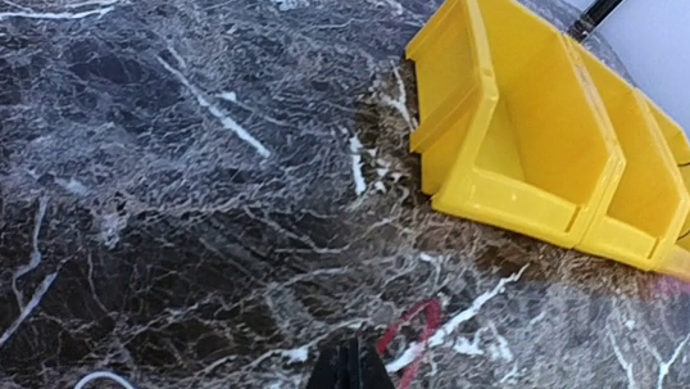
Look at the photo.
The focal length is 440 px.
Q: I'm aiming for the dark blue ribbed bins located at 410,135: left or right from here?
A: No dark blue ribbed bins in view, so I can't say.
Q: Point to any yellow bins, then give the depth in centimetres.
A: 523,141, 33.4 cm
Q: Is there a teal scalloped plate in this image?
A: No
